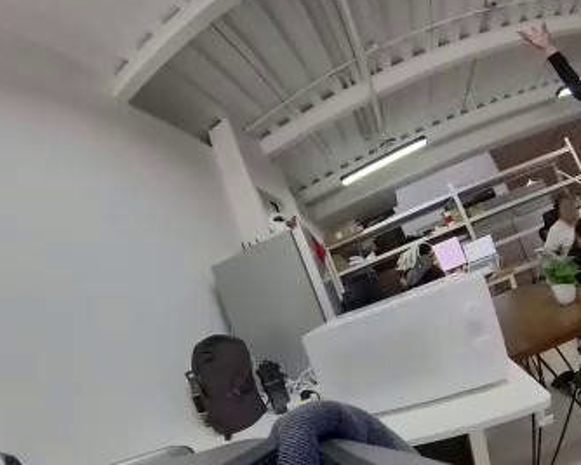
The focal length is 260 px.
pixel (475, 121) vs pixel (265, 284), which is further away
pixel (475, 121)

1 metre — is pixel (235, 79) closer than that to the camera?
No

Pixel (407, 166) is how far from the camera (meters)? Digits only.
4.04

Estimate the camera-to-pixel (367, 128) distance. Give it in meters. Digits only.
3.36

